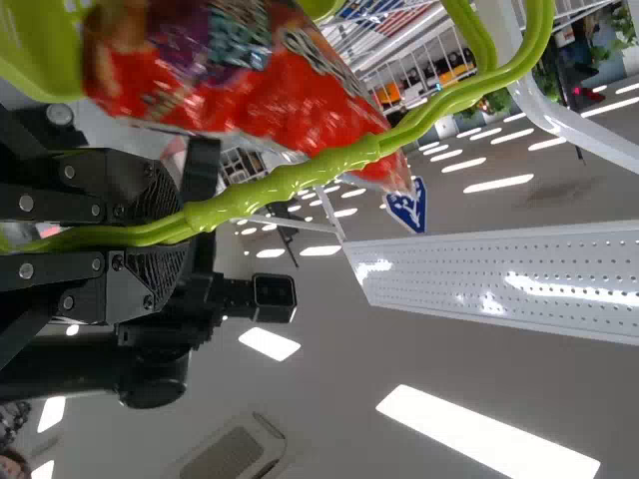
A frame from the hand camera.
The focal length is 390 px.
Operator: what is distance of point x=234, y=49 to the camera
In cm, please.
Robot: 20.1 centimetres
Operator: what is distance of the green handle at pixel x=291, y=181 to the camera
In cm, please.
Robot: 14.5 centimetres
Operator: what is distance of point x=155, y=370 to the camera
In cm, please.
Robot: 36.6 centimetres
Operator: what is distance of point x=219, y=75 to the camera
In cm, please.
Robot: 20.4 centimetres
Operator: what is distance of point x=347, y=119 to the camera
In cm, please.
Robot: 20.6 centimetres
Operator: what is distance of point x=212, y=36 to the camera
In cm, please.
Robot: 19.9 centimetres
